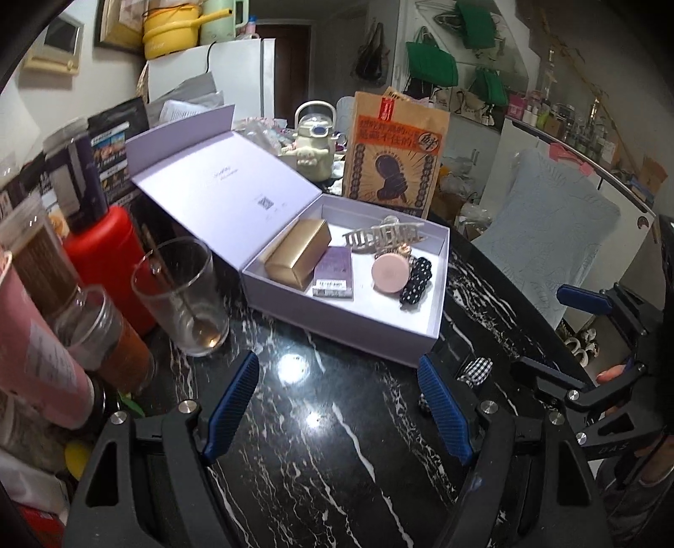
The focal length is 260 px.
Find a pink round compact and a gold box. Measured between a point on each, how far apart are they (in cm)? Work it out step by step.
Pink round compact: pixel (389, 269), depth ≈ 32.2 cm
Gold box: pixel (291, 265), depth ≈ 30.2 cm
Difference across the image ≈ 12.1 cm
Depth difference = 32.2 − 30.2 = 2.0 cm
Straight-line distance = √(difference across the image² + depth difference²) = √(12.1² + 2.0²) = 12.3 cm
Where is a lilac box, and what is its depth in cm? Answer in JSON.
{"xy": [228, 191], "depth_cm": 31.7}
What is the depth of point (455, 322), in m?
0.315
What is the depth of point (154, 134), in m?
0.241
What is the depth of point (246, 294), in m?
0.300
